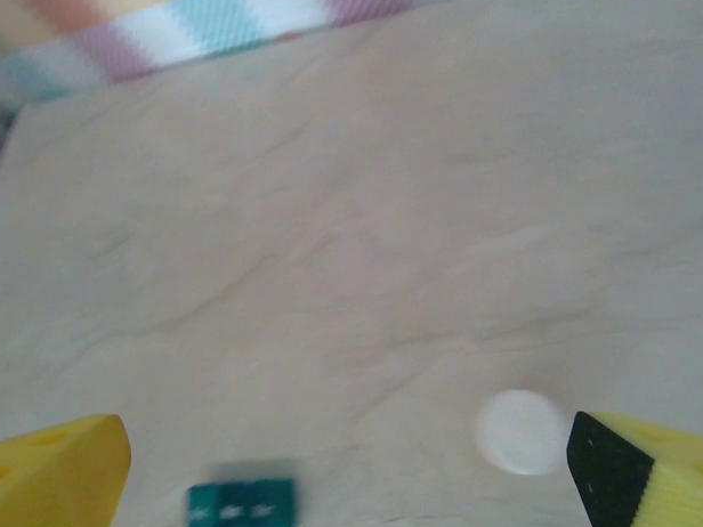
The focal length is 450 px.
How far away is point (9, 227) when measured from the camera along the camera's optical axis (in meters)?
0.599

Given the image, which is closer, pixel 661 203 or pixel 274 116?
pixel 661 203

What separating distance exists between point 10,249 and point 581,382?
675mm

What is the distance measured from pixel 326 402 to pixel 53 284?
388 millimetres

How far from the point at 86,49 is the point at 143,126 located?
0.451ft

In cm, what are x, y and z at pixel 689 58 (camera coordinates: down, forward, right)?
(-15.5, 34.4, 25.6)

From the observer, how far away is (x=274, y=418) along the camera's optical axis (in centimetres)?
36.6

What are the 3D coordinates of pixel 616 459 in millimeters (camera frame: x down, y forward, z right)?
(34, 78, 46)

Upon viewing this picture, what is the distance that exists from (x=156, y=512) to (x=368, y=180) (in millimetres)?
343

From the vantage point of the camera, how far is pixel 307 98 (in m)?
0.475

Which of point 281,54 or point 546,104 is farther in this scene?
point 281,54

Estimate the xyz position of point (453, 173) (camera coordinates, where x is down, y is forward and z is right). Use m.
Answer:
(-0.076, 0.383, 0.087)

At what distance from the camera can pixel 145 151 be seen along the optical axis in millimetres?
546

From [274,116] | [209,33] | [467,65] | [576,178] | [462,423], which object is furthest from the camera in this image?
[209,33]

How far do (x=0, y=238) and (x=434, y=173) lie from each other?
23.28 inches

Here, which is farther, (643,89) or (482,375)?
(643,89)

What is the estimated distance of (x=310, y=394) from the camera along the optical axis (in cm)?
36.1

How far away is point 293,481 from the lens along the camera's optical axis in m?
0.341

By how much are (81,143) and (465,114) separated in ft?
1.686

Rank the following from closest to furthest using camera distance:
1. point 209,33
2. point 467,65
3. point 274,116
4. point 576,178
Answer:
point 576,178
point 467,65
point 274,116
point 209,33

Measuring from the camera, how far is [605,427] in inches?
3.21

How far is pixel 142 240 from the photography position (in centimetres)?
49.5

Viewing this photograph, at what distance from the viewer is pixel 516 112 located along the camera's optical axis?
381mm
